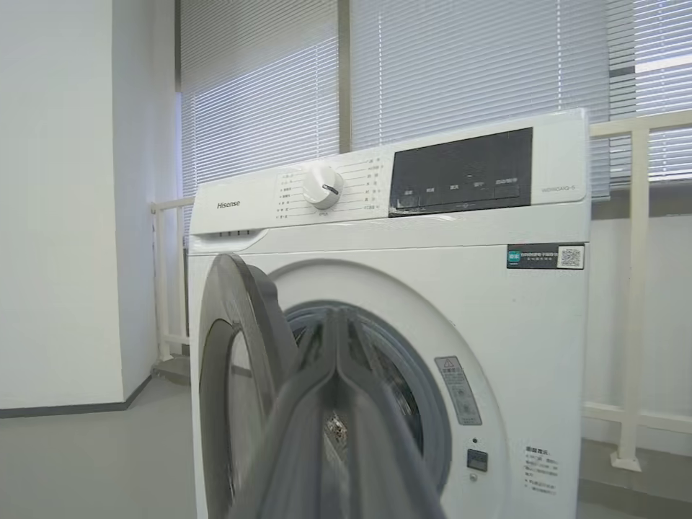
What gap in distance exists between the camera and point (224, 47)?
4.890 ft

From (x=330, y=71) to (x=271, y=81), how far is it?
0.887ft

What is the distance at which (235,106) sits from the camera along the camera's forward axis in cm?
148.1

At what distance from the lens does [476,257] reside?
14.05 inches

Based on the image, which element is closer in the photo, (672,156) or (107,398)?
(672,156)

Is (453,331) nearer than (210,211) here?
Yes

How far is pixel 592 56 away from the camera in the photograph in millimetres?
960

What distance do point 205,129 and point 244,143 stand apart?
24.7cm

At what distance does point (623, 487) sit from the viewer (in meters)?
0.920

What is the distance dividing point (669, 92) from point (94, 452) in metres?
2.031

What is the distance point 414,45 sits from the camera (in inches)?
44.80

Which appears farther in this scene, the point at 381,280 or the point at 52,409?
the point at 52,409

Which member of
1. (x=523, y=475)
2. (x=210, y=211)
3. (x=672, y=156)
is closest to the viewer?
(x=523, y=475)

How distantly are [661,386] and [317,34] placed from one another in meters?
1.548

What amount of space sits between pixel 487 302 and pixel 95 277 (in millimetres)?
1475

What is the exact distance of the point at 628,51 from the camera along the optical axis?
3.051ft

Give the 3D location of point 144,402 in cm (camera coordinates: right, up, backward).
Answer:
(-91.9, -65.5, -154.7)

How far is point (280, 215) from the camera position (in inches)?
17.94

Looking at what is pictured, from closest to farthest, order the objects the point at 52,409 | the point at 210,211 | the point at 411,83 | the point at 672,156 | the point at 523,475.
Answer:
1. the point at 523,475
2. the point at 210,211
3. the point at 672,156
4. the point at 411,83
5. the point at 52,409

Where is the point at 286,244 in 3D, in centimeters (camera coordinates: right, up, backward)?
(-7.7, 1.9, -45.2)

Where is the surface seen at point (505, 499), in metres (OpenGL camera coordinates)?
(0.164, -0.247, -0.368)

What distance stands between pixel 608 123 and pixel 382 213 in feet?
2.847

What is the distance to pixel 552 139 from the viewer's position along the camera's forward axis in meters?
0.336
